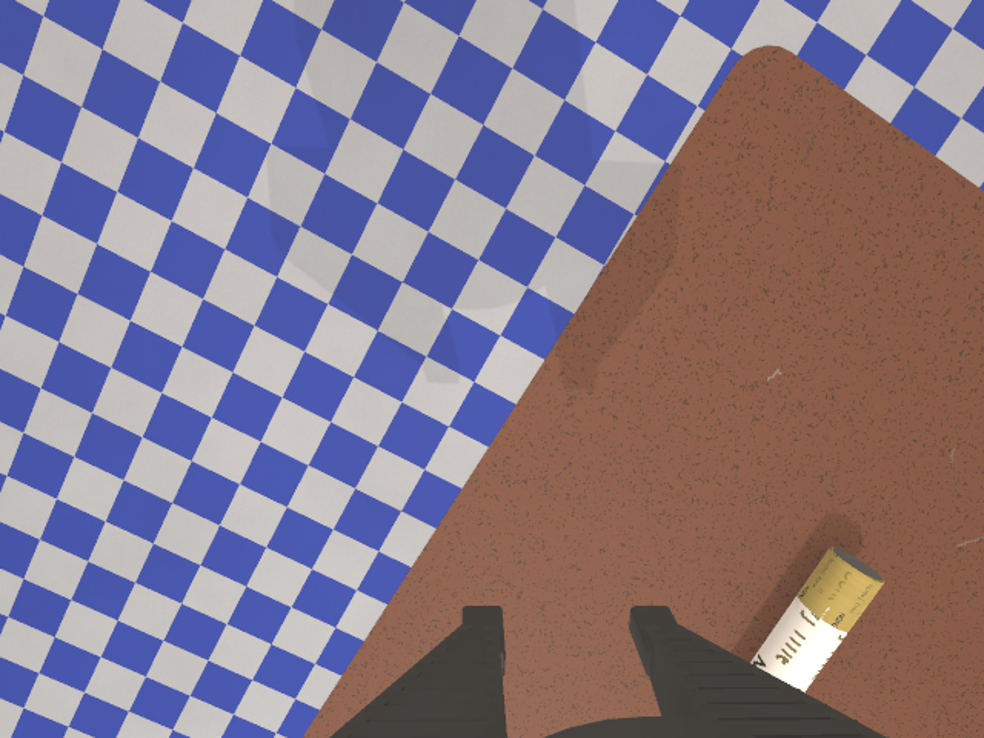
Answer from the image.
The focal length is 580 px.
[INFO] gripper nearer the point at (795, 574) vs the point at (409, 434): the point at (409, 434)
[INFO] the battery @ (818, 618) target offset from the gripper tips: right by 94 mm; down by 33 mm; forward by 42 mm
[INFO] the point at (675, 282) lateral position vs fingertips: right by 42 mm
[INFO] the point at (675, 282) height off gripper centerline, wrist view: up by 80 mm
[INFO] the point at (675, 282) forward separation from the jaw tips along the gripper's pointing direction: 59 mm
